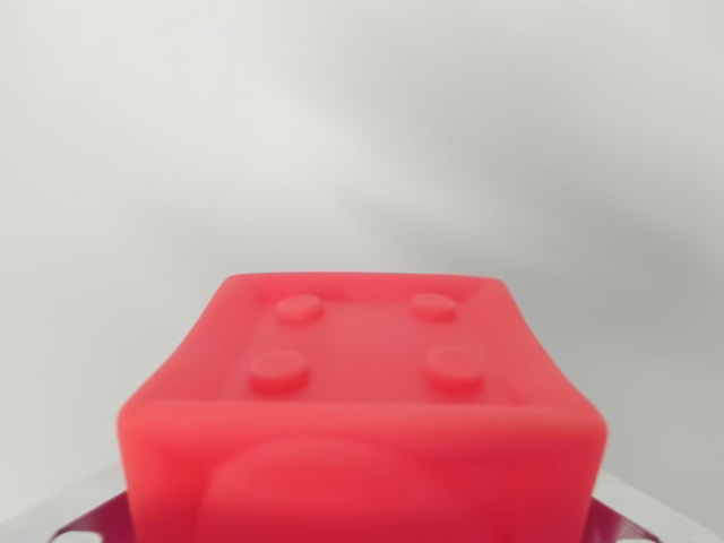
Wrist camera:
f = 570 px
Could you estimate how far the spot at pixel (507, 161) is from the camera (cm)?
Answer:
21.1cm.
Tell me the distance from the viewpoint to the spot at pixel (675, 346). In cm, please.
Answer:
23.1cm.
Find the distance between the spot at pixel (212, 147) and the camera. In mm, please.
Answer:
210mm.
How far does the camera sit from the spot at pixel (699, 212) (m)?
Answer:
0.216m.
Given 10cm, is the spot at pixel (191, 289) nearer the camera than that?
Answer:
No.
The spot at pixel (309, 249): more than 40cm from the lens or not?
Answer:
No.
